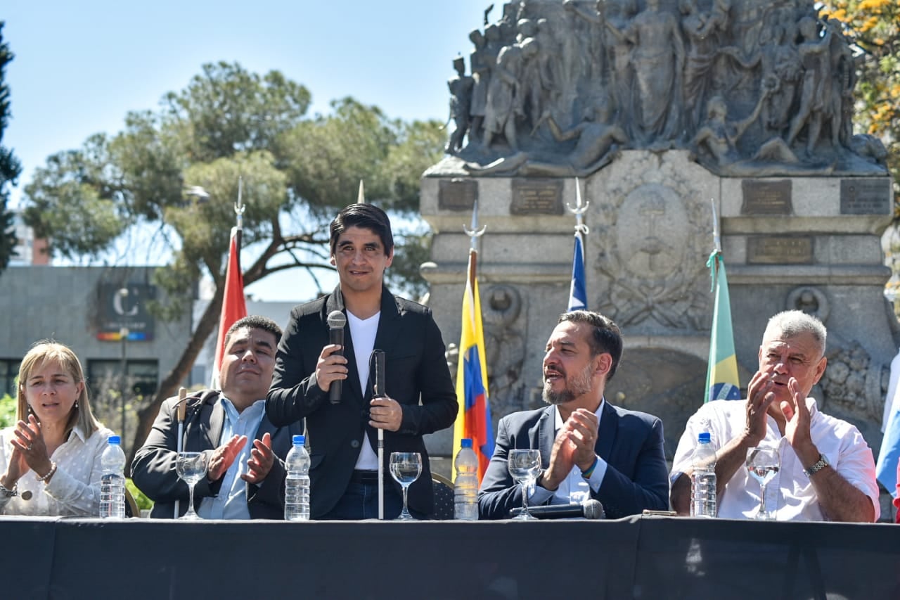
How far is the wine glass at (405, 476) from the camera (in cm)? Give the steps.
Edge pixels: (405, 452), (405, 520)
Actual span ~ 23.2 cm
Span in the image = 520 - 452 = 68 px
Focal length ~ 2620 px
Distance = focal length * actual span / span in the image = 2620 * 23.2 / 68 = 893.9 cm
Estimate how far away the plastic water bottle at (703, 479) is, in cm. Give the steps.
Edge pixels: (705, 431), (705, 517)
Actual span ~ 31.5 cm
Span in the image = 517 - 431 = 86 px
Distance = focal length * actual span / span in the image = 2620 * 31.5 / 86 = 959.7 cm
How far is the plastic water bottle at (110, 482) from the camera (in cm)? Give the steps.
Edge pixels: (112, 435), (112, 518)
Actual span ~ 29.9 cm
Span in the image = 518 - 435 = 83 px
Distance = focal length * actual span / span in the image = 2620 * 29.9 / 83 = 943.8 cm
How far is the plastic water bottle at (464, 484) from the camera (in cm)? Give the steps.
Edge pixels: (467, 438), (465, 520)
Actual span ~ 29.0 cm
Span in the image = sqrt((467 - 465)**2 + (520 - 438)**2) = 82 px
Distance = focal length * actual span / span in the image = 2620 * 29.0 / 82 = 926.6 cm
